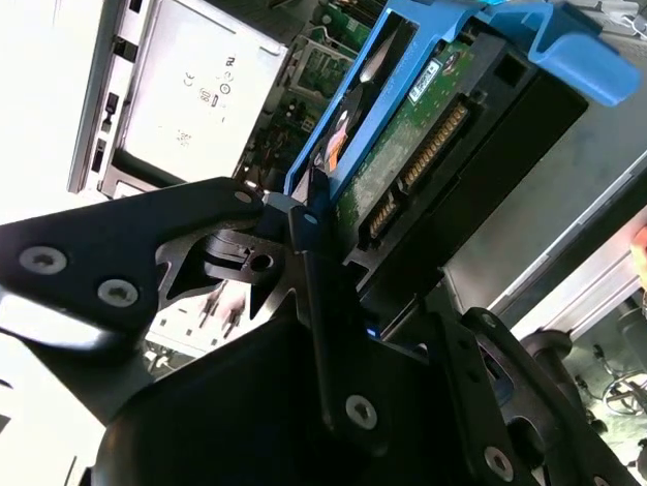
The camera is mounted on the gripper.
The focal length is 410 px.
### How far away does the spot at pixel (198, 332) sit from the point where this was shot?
60.7 centimeters

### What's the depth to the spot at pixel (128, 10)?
22.7 centimeters

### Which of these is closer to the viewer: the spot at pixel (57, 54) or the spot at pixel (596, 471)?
the spot at pixel (596, 471)

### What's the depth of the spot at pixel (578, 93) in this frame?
8.6 centimeters

